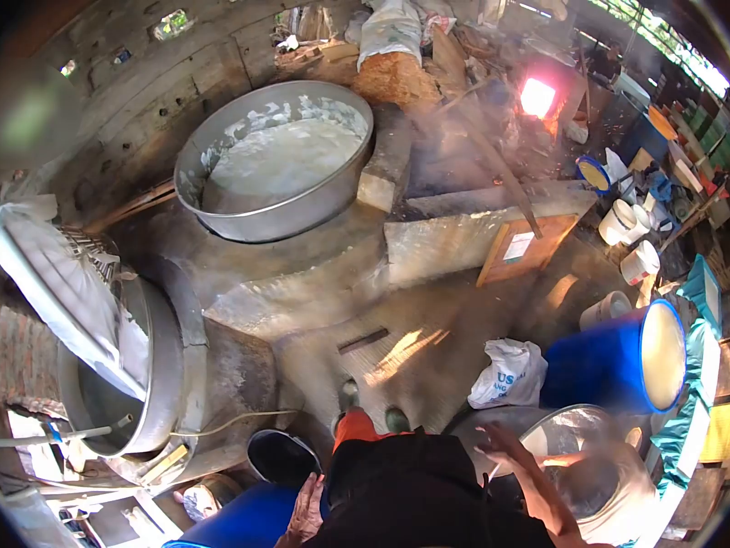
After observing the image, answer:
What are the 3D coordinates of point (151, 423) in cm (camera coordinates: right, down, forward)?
(-73.6, 51.6, 64.2)

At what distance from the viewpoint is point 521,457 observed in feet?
1.38

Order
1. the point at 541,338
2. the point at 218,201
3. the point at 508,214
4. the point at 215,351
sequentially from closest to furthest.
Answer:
the point at 215,351
the point at 508,214
the point at 218,201
the point at 541,338

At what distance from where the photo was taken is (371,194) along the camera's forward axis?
102.5 cm

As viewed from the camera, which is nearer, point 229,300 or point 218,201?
point 229,300

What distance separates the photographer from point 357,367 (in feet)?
4.66

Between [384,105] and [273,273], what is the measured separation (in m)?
0.92

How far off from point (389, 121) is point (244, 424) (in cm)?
148.3

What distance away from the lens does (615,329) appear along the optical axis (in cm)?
115.5

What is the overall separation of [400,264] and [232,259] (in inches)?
30.79

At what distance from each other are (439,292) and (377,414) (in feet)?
2.50

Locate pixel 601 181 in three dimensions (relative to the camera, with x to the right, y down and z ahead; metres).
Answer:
(2.267, -0.888, 1.835)

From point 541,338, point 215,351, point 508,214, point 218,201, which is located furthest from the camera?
point 541,338

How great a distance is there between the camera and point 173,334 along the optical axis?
0.86 m

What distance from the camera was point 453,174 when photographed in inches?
50.96

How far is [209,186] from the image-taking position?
128.3cm

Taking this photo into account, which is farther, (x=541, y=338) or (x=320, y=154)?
(x=541, y=338)

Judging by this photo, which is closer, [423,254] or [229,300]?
[229,300]

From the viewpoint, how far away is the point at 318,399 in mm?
1322

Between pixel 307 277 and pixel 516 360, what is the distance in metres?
1.21

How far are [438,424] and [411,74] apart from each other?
6.832 feet

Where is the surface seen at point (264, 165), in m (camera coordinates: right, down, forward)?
(-0.518, -0.559, 1.290)

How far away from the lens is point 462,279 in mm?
1578
